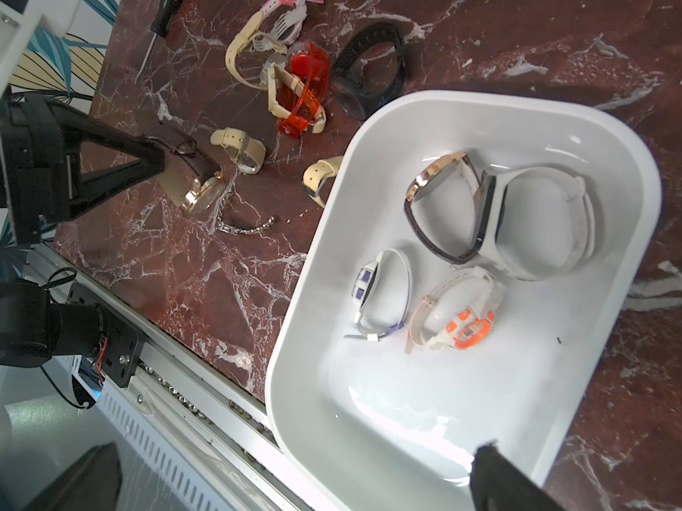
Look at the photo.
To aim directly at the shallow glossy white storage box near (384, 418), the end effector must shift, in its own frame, down.
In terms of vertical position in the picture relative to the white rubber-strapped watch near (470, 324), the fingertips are further down.
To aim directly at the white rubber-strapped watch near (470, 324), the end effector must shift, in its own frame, down.
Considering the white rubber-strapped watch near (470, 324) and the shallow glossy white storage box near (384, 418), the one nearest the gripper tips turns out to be the white rubber-strapped watch.
